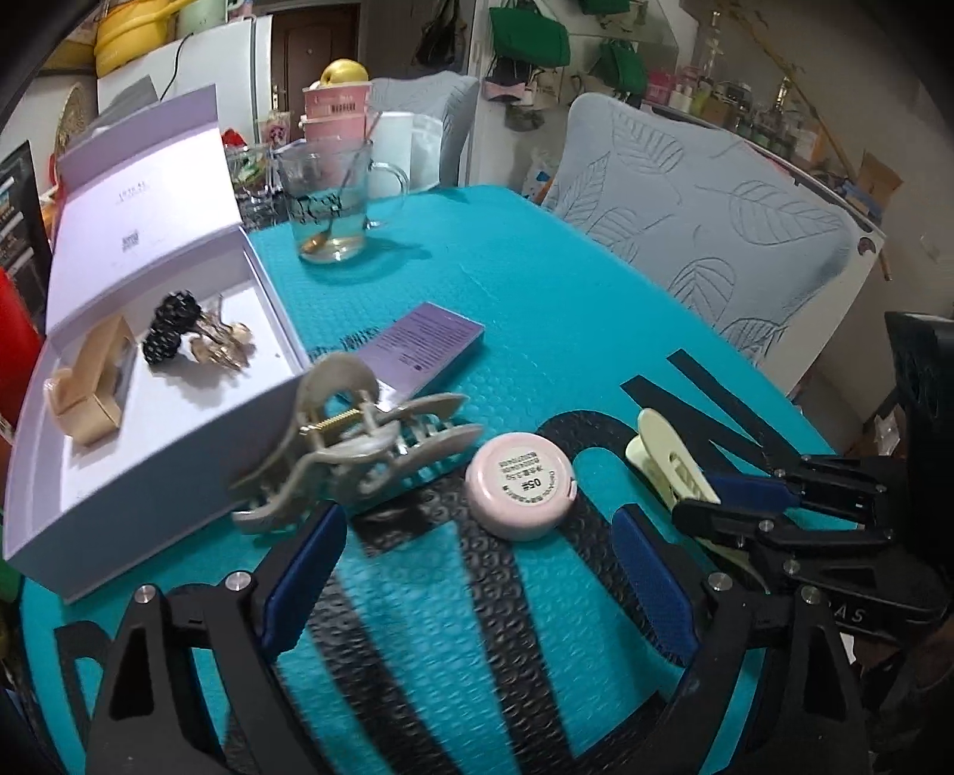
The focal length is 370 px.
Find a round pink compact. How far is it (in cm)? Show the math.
Pixel: (518, 483)
Endpoints: (480, 524), (557, 447)
Apparent size = √((557 - 480)² + (524 - 447)²) = 109 px
Physical size ≈ 5.0 cm
Depth = focal length × physical size / apparent size = 370 × 5.0 / 109 = 17.0 cm
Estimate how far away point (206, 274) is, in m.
0.242
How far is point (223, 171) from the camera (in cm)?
24.2
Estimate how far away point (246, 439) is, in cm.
13.4
